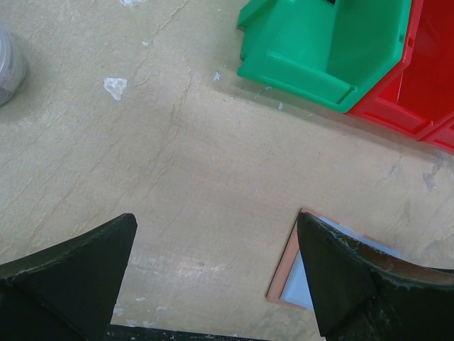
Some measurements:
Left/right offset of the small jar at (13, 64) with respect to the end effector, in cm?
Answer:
11.7cm left, roughly.
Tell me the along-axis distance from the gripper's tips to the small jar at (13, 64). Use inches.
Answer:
Approximately 2.8in.
